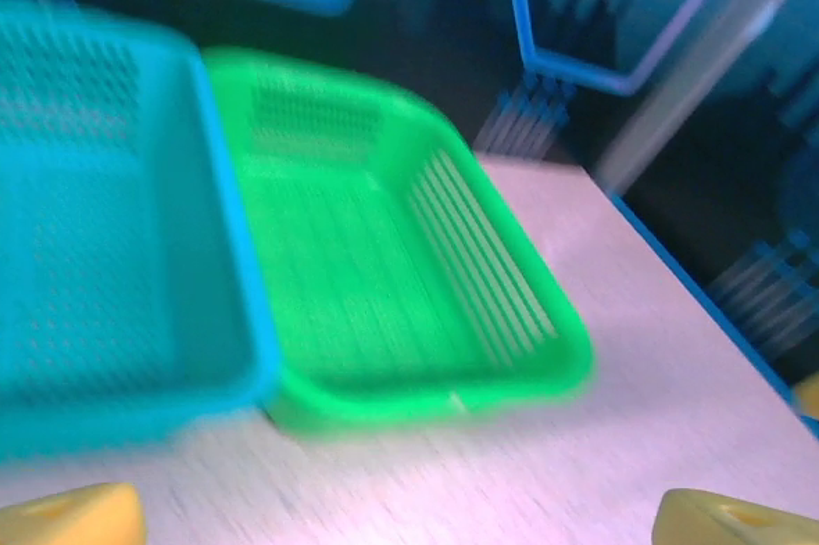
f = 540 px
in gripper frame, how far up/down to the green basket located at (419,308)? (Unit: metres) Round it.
The up/down offset of the green basket located at (419,308) from the tool axis, in the gripper's own frame, is 0.15 m down.

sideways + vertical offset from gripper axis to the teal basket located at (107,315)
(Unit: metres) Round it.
The sideways and vertical offset from the gripper's axis to the teal basket located at (107,315) is 0.20 m left and 0.09 m down.

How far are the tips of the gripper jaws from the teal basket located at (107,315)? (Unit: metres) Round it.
That's about 0.34 m.

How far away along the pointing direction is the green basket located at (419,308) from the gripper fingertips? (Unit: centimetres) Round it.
The green basket located at (419,308) is 38 cm ahead.

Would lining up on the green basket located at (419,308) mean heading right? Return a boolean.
True

